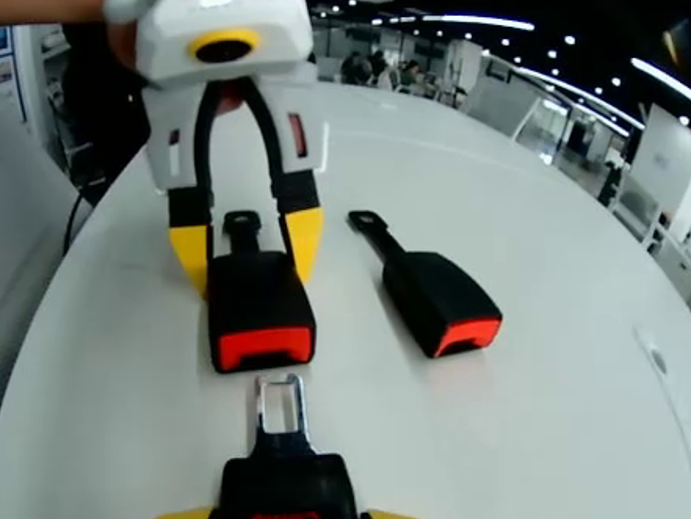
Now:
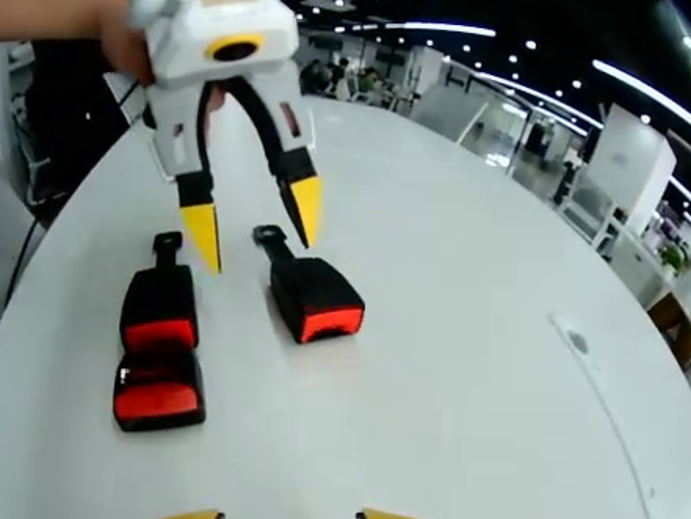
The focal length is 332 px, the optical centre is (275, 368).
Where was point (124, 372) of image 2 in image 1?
moved
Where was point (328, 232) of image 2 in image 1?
[427, 226]
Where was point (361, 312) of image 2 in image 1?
[497, 324]
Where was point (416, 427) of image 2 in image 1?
[546, 460]
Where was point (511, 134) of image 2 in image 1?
[553, 131]
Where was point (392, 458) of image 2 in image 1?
[528, 498]
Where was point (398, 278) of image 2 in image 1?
[507, 284]
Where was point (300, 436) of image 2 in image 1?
[441, 477]
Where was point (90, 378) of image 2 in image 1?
[162, 395]
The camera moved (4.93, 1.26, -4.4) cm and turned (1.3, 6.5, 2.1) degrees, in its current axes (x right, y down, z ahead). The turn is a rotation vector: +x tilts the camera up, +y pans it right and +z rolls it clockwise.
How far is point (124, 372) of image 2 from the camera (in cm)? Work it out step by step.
Match in image 1: it moved, so can't triangulate
Depth ≈ 16.7 cm
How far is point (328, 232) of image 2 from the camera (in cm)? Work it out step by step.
Match in image 1: (427, 226)
Lens distortion: too large to triangulate
Depth ≈ 32.2 cm
